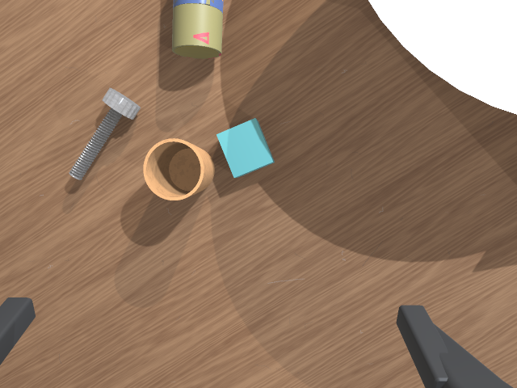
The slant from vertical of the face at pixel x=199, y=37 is 72 degrees.
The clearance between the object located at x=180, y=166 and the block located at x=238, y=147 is 1 cm.
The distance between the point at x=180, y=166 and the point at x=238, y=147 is 5 cm.
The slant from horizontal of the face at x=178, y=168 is 0 degrees.
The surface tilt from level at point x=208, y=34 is 38 degrees.
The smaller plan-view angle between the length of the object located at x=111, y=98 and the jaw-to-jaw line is 57 degrees.
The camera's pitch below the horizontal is 84 degrees.
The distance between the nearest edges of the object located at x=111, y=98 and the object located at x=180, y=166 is 4 cm.
